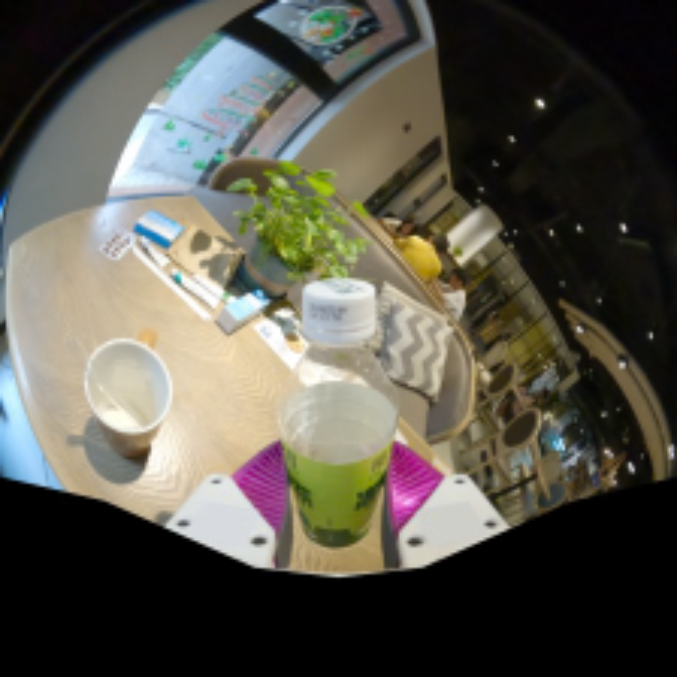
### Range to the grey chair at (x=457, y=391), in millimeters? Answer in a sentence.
The camera is separated from the grey chair at (x=457, y=391) by 1270 millimeters.

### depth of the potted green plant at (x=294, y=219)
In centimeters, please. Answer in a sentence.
In this image, the depth of the potted green plant at (x=294, y=219) is roughly 46.0 centimeters.

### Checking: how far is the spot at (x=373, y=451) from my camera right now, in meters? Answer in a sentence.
The distance between the lens and the spot at (x=373, y=451) is 0.092 meters.

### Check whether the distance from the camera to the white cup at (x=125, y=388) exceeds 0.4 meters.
no

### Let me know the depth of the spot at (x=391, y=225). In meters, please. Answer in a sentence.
The spot at (x=391, y=225) lies at roughly 3.039 meters from the camera.

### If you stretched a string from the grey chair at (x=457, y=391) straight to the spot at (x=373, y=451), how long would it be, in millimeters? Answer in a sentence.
The direct distance between the grey chair at (x=457, y=391) and the spot at (x=373, y=451) works out to 1346 millimeters.

